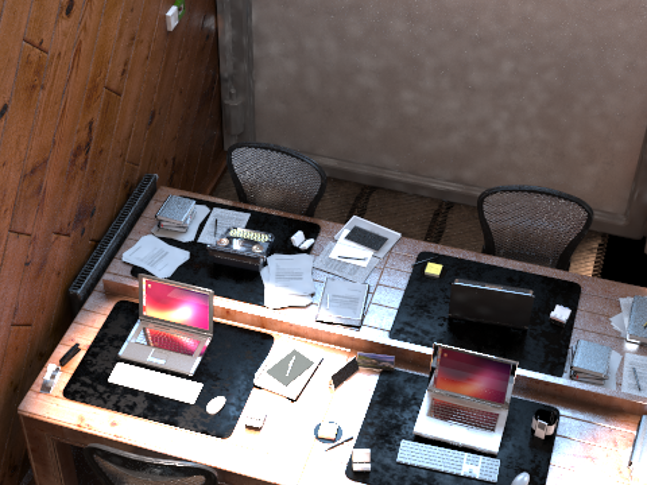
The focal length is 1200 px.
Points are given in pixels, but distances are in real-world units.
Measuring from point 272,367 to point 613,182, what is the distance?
2808 mm

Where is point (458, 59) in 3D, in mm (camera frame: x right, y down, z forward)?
(797, -1077, 7149)

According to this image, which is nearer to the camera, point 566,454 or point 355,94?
point 566,454

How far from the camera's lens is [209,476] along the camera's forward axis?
16.1 ft

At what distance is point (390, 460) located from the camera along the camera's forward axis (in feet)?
17.3

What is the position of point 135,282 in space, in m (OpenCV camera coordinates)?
(-0.95, 0.20, 5.98)

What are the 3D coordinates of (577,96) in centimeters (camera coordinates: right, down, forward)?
(147, -85, 707)

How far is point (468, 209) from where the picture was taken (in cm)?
773

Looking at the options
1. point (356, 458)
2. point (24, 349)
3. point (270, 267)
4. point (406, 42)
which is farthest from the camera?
point (406, 42)

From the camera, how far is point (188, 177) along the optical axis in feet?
24.5

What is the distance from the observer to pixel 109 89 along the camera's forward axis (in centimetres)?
604

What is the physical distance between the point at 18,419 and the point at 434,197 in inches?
127

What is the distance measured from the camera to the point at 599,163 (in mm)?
7326

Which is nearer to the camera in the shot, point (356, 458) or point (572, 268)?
point (356, 458)

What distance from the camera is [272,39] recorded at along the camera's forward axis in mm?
7447

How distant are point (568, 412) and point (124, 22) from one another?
289cm

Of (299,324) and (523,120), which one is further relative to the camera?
(523,120)

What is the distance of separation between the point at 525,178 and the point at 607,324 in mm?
1808

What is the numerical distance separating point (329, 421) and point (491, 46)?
2.68 m

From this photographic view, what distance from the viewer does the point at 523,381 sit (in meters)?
5.59

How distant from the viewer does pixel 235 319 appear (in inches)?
232

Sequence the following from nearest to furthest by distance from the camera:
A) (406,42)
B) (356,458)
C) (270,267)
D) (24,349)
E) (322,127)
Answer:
(356,458) < (24,349) < (270,267) < (406,42) < (322,127)

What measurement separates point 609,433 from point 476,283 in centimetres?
107
